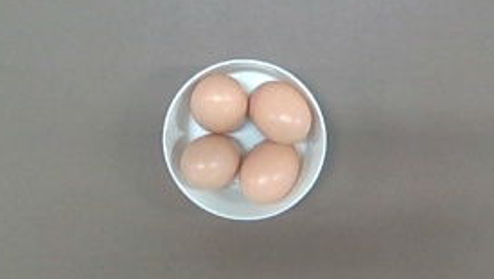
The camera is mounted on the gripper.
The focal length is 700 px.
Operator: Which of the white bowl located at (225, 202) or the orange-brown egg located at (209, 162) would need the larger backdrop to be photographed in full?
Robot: the white bowl
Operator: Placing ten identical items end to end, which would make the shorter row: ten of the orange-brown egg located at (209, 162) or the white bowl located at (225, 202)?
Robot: the orange-brown egg
